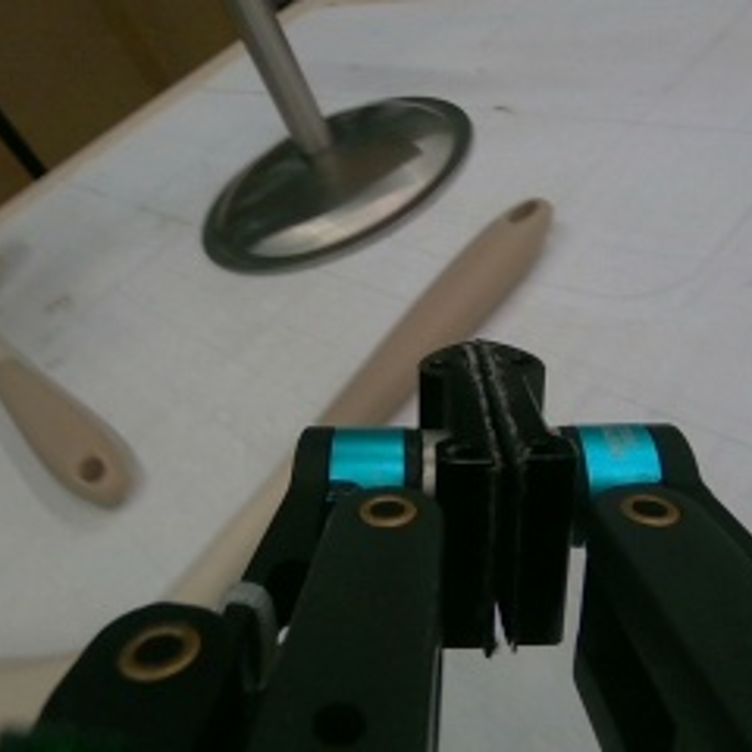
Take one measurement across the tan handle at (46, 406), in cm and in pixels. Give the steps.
Physical size ≈ 2.4 cm
Opposite edges: (22, 432), (64, 389)
Size in the image = √((64 - 22)² + (432 - 389)²) = 60 px
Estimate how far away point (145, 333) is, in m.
0.31
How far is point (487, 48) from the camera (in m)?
0.39
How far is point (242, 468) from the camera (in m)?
0.23
